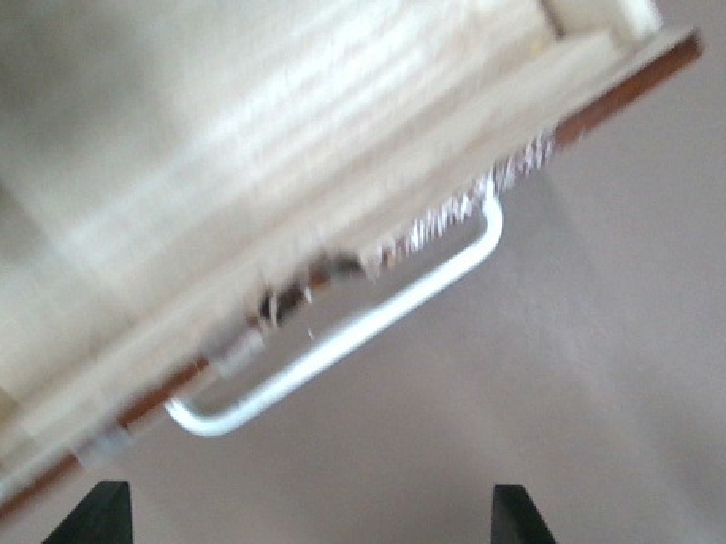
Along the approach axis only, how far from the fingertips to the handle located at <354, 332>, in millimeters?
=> Close to 104 mm.
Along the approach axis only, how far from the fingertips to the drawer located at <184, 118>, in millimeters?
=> Close to 107 mm.
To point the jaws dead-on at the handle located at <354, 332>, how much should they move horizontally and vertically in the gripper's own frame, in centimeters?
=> The alignment correction needed for the handle located at <354, 332> in the gripper's frame is 1.2 cm to the right and 3.3 cm up.
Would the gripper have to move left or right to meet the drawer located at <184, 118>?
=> Left for the drawer located at <184, 118>.
